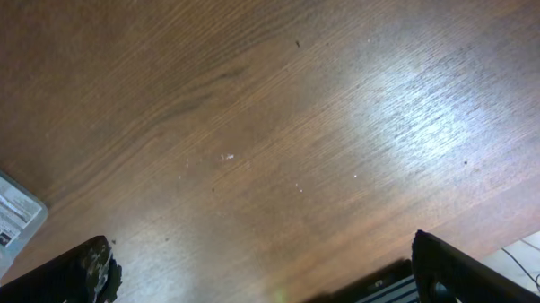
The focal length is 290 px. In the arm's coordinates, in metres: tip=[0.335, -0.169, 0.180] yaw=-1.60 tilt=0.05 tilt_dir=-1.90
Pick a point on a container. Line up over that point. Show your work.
Container: pixel (6, 213)
Where the gripper would land: (242, 95)
Error right in the image ≈ -0.219 m
Error up in the image ≈ -0.100 m
Image right, in the arm's axes = (cos(yaw), sin(yaw)) = (cos(-1.60), sin(-1.60)) = (-0.029, -1.000)
Image up, in the arm's axes = (-sin(yaw), cos(yaw)) = (1.000, -0.029)
Move = error right × image right + error up × image up = -0.219 × (-0.029, -1.000) + (-0.100) × (1.000, -0.029) = (-0.094, 0.222) m
Target = tip + move = (0.335, -0.169) + (-0.094, 0.222) = (0.241, 0.053) m
Distance to move = √((-0.094)² + 0.222²) = 0.241 m
Lined up already (within 0.02 m)? 0.241 ≥ 0.02, so no
